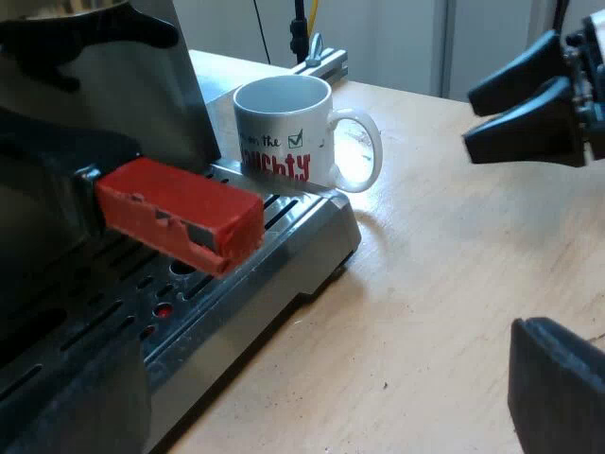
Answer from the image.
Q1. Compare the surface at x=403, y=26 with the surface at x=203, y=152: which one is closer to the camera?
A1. The surface at x=203, y=152.

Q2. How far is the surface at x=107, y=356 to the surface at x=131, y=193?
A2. Around 6.5 cm.

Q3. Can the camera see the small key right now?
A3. Nope.

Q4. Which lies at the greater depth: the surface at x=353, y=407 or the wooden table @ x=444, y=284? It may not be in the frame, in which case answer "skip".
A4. The wooden table @ x=444, y=284.

